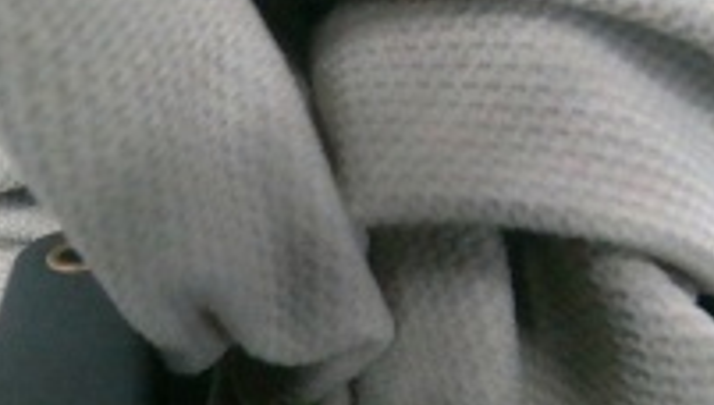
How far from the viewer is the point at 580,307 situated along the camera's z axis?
0.224ft

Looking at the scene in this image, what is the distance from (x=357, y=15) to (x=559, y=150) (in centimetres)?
2.0

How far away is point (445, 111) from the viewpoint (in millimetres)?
63

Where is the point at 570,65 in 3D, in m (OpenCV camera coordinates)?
(0.017, -0.011, 0.062)

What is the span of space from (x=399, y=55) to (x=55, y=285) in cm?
4.0

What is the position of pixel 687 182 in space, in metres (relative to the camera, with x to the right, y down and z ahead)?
(0.028, -0.002, 0.067)

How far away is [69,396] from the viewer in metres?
0.061

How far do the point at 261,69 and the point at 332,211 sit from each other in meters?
0.013

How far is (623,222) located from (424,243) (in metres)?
0.017

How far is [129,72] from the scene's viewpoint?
57mm

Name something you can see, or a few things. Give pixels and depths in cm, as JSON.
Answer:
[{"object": "grey cloth", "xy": [509, 119], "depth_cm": 6.2}]

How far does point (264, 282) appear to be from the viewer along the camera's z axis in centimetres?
6.3

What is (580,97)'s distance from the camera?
6.2 centimetres

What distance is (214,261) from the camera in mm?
62

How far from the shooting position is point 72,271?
7.6 cm
